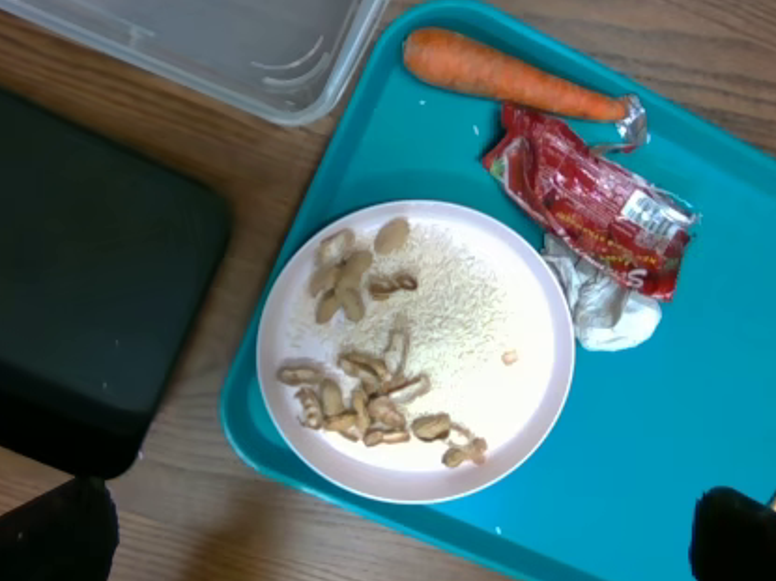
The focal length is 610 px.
Camera's view: is rightward or leftward the way to push the carrot located at (460, 64) so it ends up touching the red wrapper located at (593, 202)?
rightward
Suppose a light puff of air blows the carrot located at (460, 64) slightly toward the camera's right. Do the carrot located at (460, 64) and the red wrapper located at (593, 202) end up further apart or closer together?
closer together
Of the two sideways gaps around the teal tray located at (696, 410), is the gap to the left border the larger one?
yes
